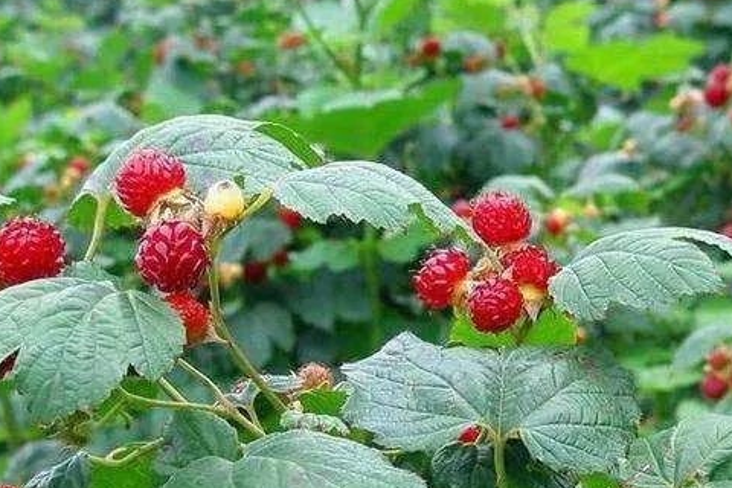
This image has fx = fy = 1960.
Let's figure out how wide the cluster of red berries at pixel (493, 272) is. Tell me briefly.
About 2.5 centimeters.
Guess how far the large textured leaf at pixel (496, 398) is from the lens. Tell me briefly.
Estimated at 41.9 centimeters.
